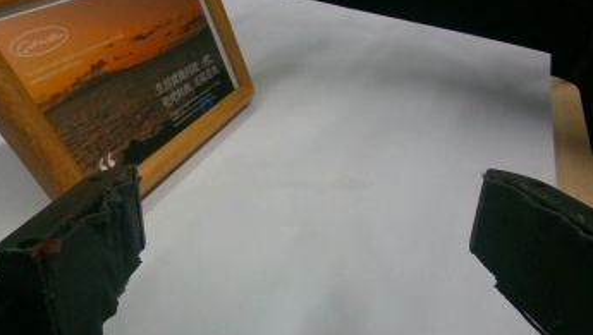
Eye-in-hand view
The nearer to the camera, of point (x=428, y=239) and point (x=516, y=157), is point (x=428, y=239).
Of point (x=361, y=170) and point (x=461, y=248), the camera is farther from point (x=361, y=170).
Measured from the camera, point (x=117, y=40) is 7.9 inches away.
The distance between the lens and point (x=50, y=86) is 6.7 inches.
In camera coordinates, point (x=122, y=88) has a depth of 8.0 inches.
